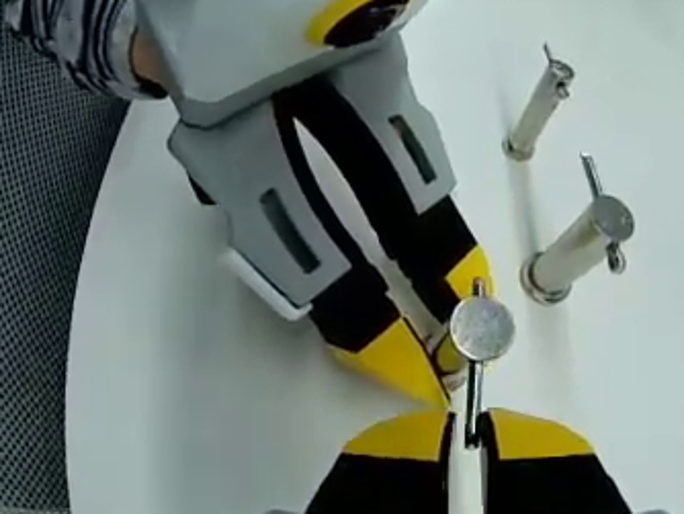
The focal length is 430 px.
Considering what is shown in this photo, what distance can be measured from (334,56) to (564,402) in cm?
16.8

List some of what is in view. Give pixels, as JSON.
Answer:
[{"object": "thin metal cotter pin", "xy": [472, 408]}]

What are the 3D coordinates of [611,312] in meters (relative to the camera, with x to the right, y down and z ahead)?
(0.131, 0.030, 0.183)

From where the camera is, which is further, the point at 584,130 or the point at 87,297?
the point at 584,130

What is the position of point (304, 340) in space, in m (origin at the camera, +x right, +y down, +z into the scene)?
(-0.017, 0.035, 0.181)

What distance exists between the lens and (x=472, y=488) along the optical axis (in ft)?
0.509

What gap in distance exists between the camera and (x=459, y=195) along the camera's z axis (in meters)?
0.210

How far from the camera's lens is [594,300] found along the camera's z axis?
0.612ft

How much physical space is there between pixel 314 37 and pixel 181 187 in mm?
149

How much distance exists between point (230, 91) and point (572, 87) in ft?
0.808

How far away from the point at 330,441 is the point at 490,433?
0.276 feet

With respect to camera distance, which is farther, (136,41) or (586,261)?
(586,261)

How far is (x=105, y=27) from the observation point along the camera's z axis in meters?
0.113

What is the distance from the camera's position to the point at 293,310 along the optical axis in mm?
128

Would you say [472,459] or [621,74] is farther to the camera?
[621,74]

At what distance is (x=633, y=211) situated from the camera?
0.207 metres

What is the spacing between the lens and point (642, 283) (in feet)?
0.620

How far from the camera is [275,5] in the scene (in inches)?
2.71
